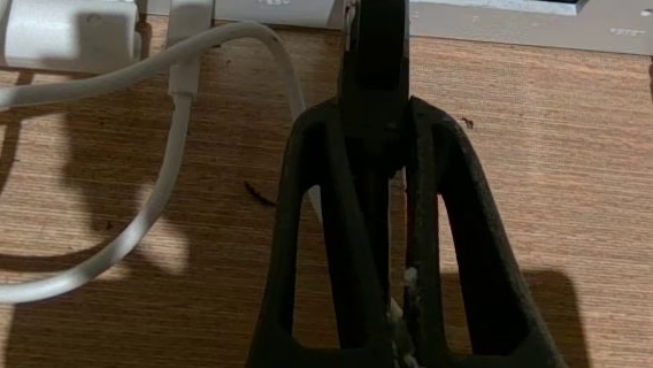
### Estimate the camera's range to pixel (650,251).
0.170 metres from the camera.

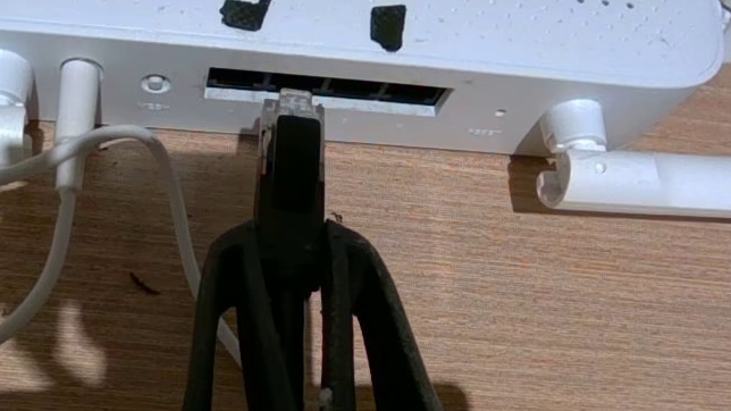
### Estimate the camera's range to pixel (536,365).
0.185 metres from the camera.

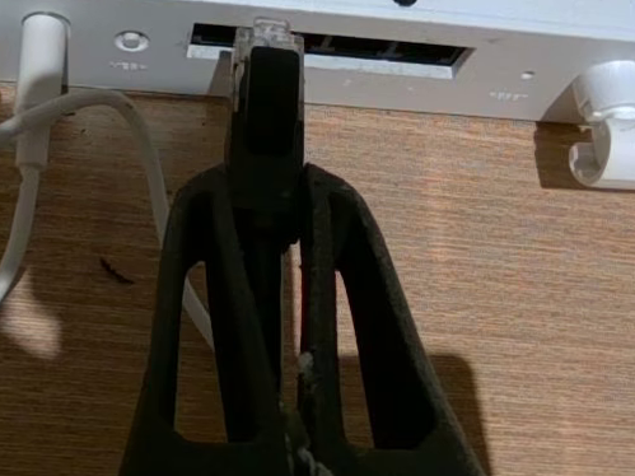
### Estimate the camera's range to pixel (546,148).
0.199 metres from the camera.

